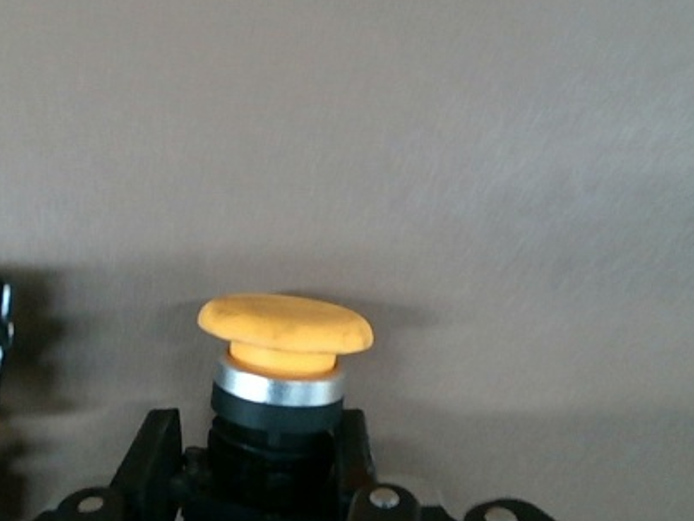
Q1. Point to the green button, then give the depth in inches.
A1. I can't find the green button in this picture.

Q2. Identify the one closer to the camera: the yellow button or the spot at [669, 352]. Reply in plain English.
A2. The yellow button is closer.

